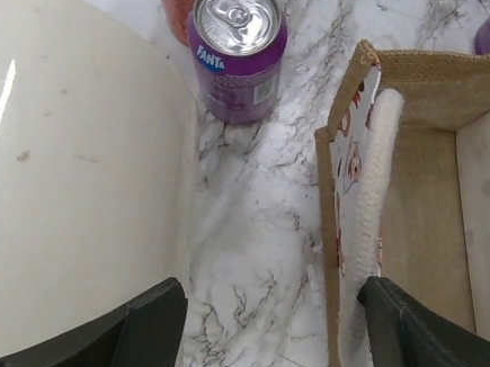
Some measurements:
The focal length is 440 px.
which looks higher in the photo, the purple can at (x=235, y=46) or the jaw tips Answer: the purple can at (x=235, y=46)
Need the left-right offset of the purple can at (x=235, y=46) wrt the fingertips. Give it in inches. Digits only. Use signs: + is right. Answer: -1.1
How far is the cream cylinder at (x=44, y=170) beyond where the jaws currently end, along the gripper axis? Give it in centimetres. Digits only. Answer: 2.4
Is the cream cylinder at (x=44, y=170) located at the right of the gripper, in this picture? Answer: no
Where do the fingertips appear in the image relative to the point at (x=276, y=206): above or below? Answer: below
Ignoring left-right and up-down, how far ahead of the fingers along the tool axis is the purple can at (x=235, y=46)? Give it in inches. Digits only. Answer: 7.1
